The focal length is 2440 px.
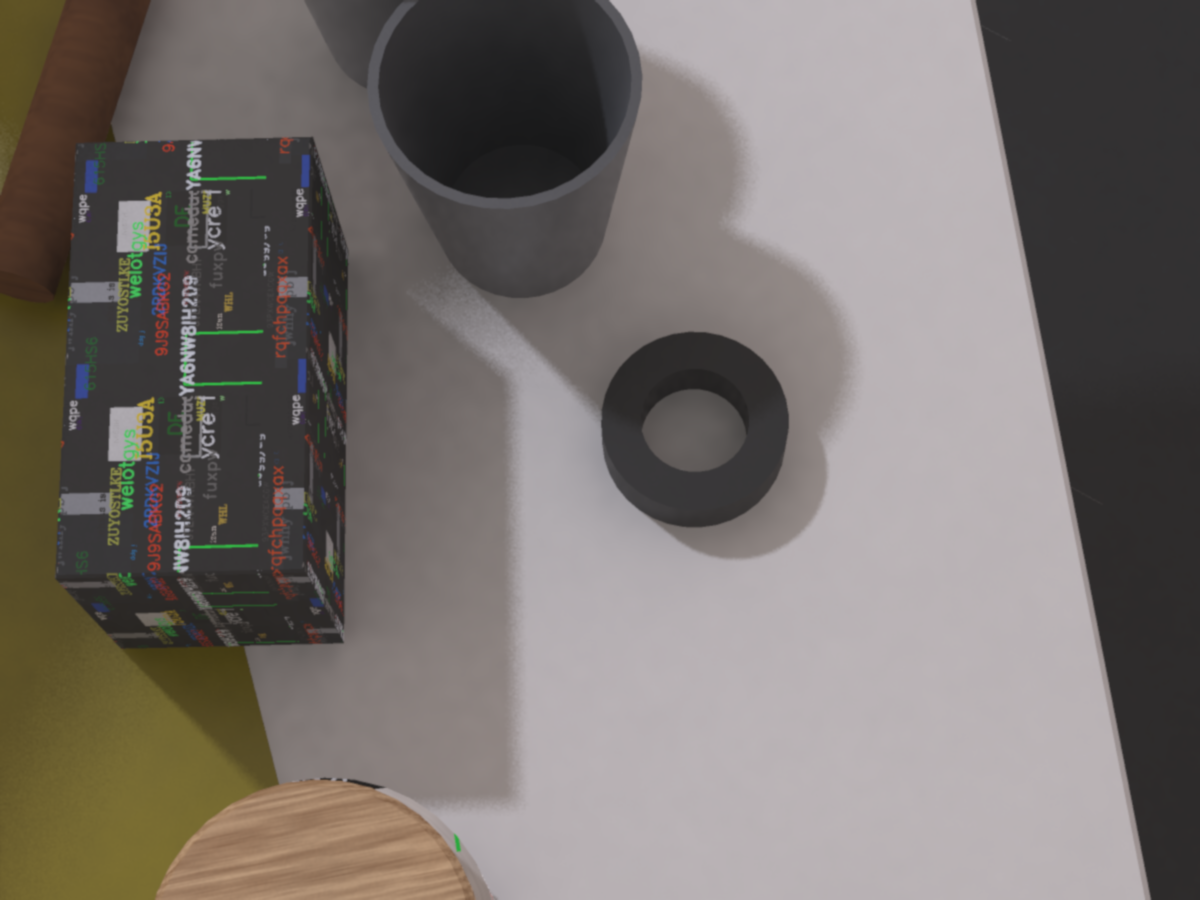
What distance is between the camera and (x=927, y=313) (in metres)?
0.748

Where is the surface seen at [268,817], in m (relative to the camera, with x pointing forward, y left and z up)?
(0.592, 0.081, -0.089)

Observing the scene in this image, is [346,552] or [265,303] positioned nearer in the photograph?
[265,303]

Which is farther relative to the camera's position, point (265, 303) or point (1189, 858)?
point (1189, 858)

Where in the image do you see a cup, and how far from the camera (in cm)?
[509,130], 75.5 cm

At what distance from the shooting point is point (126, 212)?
67.0 cm

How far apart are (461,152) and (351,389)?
0.081 m

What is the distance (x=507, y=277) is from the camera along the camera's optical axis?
728 mm

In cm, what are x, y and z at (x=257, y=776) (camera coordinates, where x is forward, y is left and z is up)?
(70.9, 10.0, -9.5)

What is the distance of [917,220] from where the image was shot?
2.485 feet

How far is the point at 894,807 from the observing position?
0.703 meters

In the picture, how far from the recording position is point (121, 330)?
659 millimetres

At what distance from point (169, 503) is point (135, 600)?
36 millimetres

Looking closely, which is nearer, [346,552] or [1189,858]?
[346,552]

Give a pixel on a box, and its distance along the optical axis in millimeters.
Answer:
(205, 395), 653 millimeters

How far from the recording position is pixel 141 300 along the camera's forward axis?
2.171 feet

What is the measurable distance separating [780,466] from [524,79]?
139 mm

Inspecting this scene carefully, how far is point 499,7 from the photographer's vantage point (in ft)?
2.279

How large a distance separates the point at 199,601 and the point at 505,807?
11.0 centimetres
